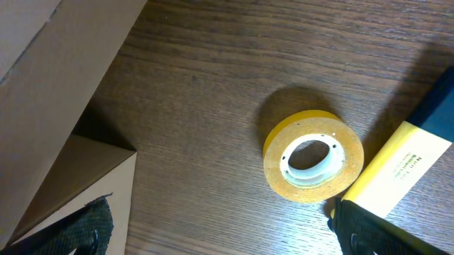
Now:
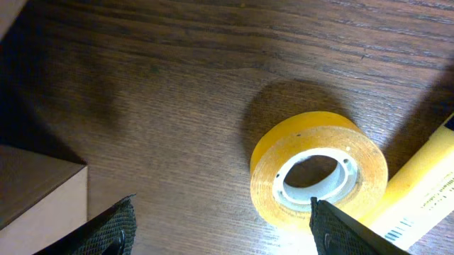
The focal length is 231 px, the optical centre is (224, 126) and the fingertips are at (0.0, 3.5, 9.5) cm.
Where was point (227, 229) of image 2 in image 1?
[243, 206]
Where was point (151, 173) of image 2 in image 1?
[186, 158]
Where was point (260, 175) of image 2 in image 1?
[270, 155]
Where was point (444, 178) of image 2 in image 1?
[405, 157]
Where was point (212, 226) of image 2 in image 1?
[231, 203]
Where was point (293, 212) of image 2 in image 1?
[295, 184]
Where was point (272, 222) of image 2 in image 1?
[280, 199]
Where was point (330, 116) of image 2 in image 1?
[321, 112]
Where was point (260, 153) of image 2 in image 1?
[271, 138]
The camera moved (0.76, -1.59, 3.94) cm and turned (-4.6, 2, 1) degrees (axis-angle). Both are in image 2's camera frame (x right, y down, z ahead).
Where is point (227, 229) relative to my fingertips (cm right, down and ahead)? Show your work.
In image 1: (243, 206)
Lens distortion: small
Corrected for the turn = (243, 206) rotated by (4.6, -2, -1) degrees = (236, 185)
Shift in y = 185 - 229 = -44 px
Pixels from centre = 185 - 126 = 59 px
Depth = (focal length * move down - pixels from centre * move ahead) / shift = (231 * (-1.59) - 59 * 3.94) / (-44) = (-367.29 - 232.46) / (-44) = -599.75 / (-44) = 13.6 cm
Right of the camera = (x - centre x) * depth / focal length = (227 - 224) * 13.6 / 231 = 0.2 cm
Down from the camera = (y - centre y) * depth / focal length = (229 - 126) * 13.6 / 231 = 6.1 cm
Offset = (right, down, depth) - fingertips = (0.2, 6.1, 13.6) - (0.0, 3.5, 9.5) = (0.2, 2.6, 4.1) cm
Would closing now pinch that exact spot? no
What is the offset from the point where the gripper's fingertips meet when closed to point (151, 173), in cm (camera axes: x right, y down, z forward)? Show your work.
In image 1: (186, 158)
Lens distortion: small
Corrected for the turn = (186, 158) rotated by (4.6, -2, -1) degrees = (178, 140)
Shift in y = 140 - 173 = -33 px
Pixels from centre = 140 - 126 = 14 px
Depth = (focal length * move down - pixels from centre * move ahead) / shift = (231 * (-1.59) - 14 * 3.94) / (-33) = (-367.29 - 55.16) / (-33) = -422.45 / (-33) = 12.8 cm
Right of the camera = (x - centre x) * depth / focal length = (151 - 224) * 12.8 / 231 = -4.0 cm
Down from the camera = (y - centre y) * depth / focal length = (173 - 126) * 12.8 / 231 = 2.6 cm
Offset = (right, down, depth) - fingertips = (-4.0, 2.6, 12.8) - (0.0, 3.5, 9.5) = (-4.0, -0.9, 3.3) cm
Would closing now pinch that exact spot? no
